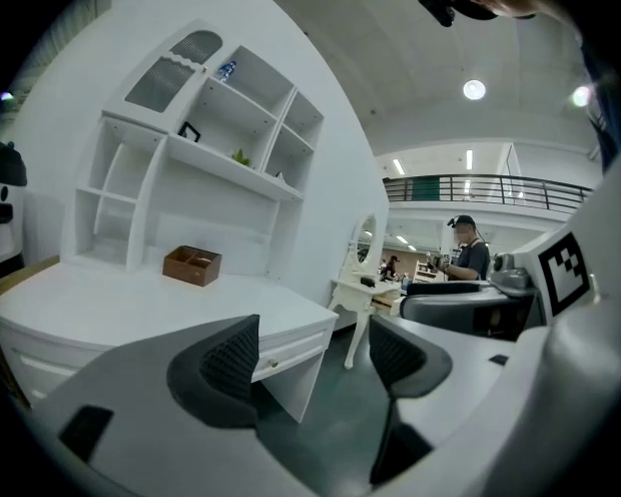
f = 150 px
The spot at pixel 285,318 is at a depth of 0.46 m.
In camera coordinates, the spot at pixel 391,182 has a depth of 4.18 m.
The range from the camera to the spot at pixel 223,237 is 0.77 m.
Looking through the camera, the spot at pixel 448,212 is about 2.88 m away.
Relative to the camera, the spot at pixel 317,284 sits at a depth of 1.34 m.
